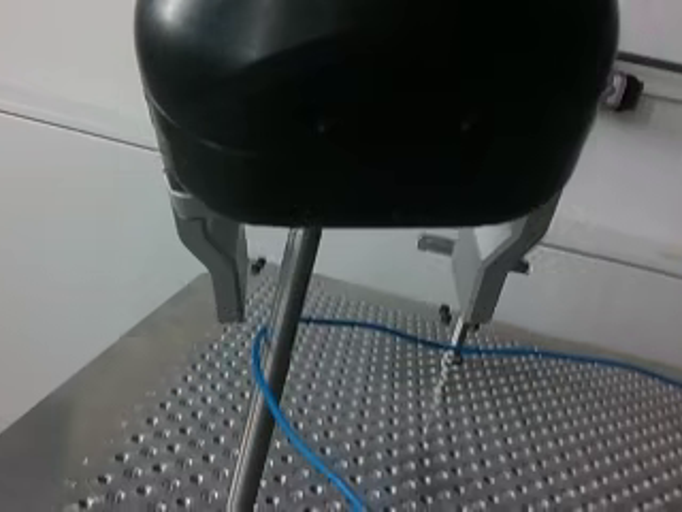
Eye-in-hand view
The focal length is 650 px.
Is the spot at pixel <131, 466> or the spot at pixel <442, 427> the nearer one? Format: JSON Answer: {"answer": "spot at pixel <131, 466>"}
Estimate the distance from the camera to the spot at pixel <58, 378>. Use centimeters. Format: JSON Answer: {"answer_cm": 133.8}
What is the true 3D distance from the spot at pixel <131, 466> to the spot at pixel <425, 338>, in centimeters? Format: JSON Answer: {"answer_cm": 35.0}
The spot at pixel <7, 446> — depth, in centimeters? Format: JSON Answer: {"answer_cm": 31.0}
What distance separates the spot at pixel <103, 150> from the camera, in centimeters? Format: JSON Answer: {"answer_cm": 119.2}
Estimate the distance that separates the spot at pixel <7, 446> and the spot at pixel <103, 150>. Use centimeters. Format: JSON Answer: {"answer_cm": 96.9}
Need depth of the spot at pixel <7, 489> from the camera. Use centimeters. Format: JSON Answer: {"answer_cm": 28.2}
